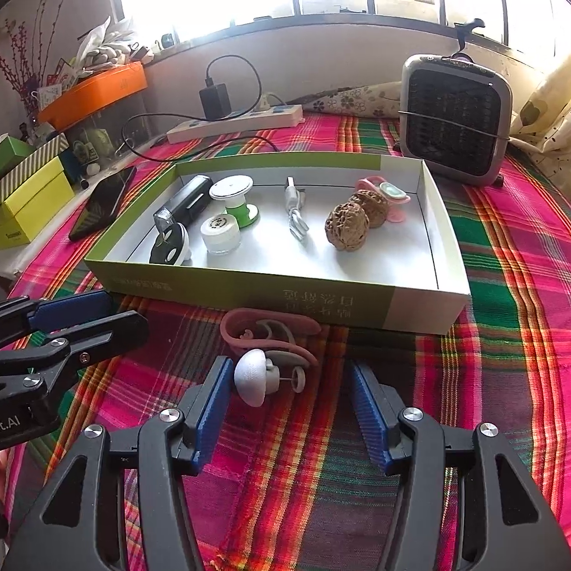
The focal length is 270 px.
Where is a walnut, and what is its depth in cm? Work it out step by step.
Position in the image: (347, 222)
Edges: (324, 226), (368, 226)
Apparent size = 368 - 324 = 44 px
True size ≈ 2.8 cm
Depth = focal length × true size / apparent size = 270 × 2.8 / 44 = 17.2 cm
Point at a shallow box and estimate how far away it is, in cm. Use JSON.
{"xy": [371, 290], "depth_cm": 11.5}
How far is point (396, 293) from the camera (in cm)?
11.3
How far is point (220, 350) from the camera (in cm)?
14.3
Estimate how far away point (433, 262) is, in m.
0.159
